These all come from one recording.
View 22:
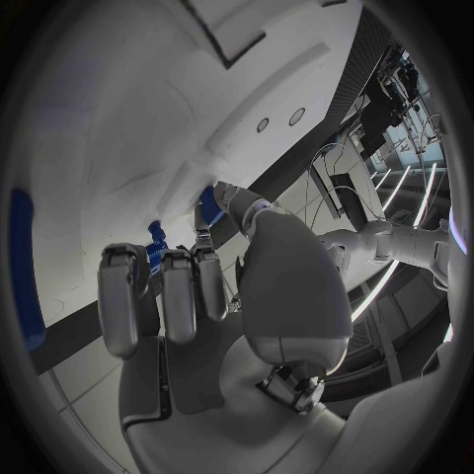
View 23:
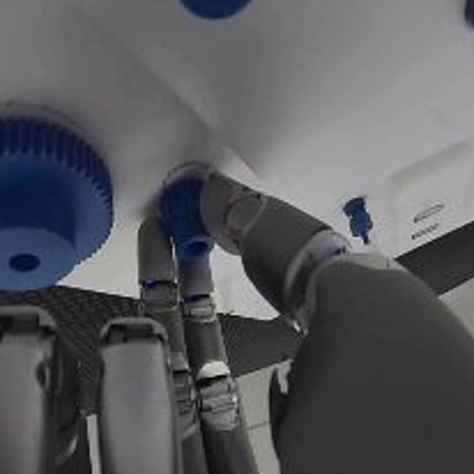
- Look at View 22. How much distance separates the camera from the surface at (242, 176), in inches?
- 6.9 in.
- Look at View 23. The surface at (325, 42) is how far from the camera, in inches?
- 3.4 in.
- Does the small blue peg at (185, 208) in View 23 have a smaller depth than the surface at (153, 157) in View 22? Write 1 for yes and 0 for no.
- 0
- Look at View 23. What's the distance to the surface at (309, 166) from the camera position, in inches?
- 5.5 in.
